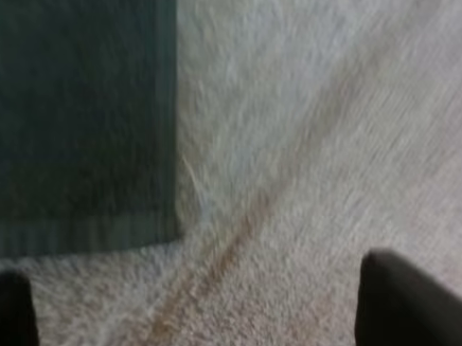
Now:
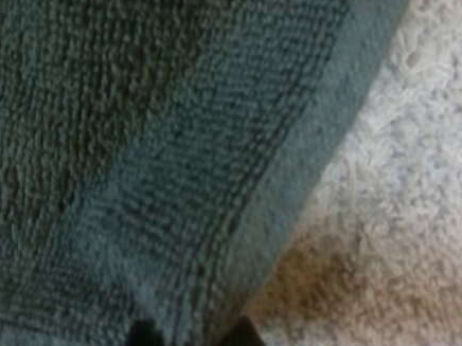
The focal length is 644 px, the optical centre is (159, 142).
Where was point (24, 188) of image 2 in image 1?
out of view
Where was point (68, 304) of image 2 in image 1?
out of view
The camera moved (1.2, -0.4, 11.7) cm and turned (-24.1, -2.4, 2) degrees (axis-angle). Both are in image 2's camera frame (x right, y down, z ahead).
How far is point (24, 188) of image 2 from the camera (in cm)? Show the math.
Same point in image 1: out of view, so can't triangulate
Estimated depth: about 11.8 cm
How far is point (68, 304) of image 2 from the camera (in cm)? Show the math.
Same point in image 1: out of view, so can't triangulate
Estimated depth: about 11.8 cm
